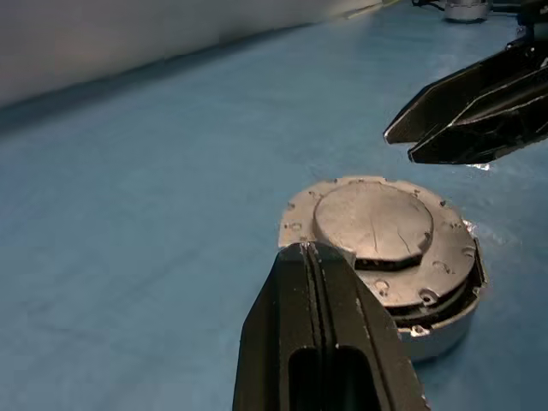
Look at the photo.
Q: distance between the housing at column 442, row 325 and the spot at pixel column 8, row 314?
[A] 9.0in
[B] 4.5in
A
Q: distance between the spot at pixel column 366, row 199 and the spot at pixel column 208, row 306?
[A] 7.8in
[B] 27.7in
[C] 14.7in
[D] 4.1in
D
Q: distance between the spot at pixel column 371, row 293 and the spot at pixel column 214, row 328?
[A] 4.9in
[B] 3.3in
A
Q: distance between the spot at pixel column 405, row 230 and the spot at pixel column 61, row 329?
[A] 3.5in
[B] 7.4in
B
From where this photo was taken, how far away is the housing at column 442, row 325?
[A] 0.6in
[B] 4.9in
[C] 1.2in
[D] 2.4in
B
